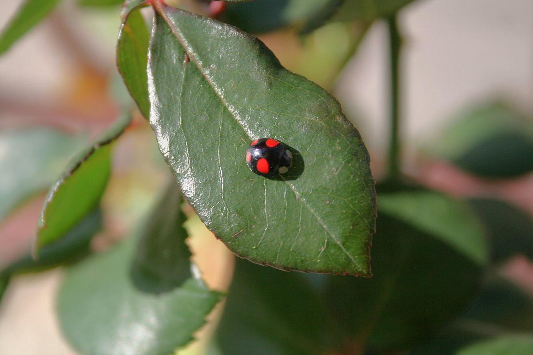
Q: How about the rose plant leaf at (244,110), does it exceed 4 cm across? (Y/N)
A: N
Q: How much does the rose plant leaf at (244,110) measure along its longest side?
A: I'd guess 4 cm.
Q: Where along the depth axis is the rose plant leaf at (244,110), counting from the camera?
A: 11 cm or so.
